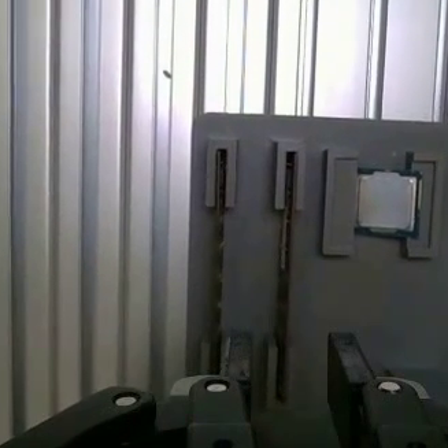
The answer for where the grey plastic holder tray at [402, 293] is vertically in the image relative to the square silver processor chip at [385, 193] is down.
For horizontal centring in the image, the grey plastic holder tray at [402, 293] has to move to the left.
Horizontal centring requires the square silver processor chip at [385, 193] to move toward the left.
